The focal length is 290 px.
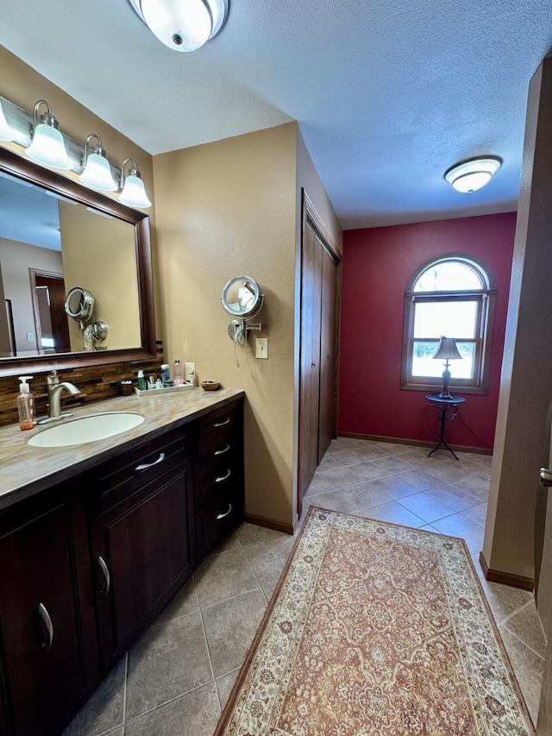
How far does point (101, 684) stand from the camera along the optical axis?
108cm

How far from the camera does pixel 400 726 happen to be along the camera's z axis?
962 millimetres

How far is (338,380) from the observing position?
3.52 metres

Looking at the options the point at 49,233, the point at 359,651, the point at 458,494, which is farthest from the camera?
the point at 458,494

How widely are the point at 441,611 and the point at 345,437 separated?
90.4 inches

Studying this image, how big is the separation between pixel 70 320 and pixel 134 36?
125 cm

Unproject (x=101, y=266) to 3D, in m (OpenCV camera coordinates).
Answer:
(-1.02, -0.60, 1.69)

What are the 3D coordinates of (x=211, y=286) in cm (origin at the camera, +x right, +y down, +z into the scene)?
(-42, -54, 188)

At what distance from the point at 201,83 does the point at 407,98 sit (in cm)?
104

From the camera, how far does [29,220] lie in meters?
1.35

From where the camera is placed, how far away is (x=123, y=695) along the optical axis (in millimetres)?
1049

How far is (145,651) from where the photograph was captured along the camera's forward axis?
1.19 metres

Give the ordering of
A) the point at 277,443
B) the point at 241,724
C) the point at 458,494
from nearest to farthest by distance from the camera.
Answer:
1. the point at 241,724
2. the point at 277,443
3. the point at 458,494

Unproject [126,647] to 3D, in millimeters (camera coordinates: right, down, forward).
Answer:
(-580, 1082, 1113)

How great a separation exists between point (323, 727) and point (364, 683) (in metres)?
0.21

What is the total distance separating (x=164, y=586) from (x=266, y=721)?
0.61 meters

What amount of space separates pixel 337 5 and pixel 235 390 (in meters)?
1.76

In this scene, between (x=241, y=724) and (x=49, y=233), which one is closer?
(x=241, y=724)

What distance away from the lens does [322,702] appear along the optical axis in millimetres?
1021

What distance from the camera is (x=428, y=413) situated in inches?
130

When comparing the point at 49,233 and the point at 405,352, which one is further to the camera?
the point at 405,352

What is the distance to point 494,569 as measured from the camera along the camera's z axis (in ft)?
5.08

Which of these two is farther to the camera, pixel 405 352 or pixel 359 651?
pixel 405 352
